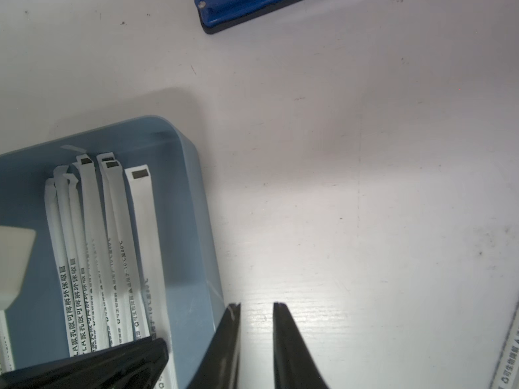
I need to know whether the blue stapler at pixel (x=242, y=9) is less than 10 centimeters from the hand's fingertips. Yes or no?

no

